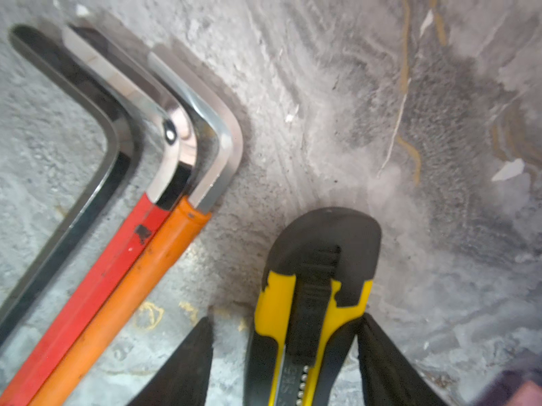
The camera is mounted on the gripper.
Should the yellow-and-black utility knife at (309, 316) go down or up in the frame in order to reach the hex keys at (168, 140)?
up
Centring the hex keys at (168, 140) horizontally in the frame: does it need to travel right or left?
right
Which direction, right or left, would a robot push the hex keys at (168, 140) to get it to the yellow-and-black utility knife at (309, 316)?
right
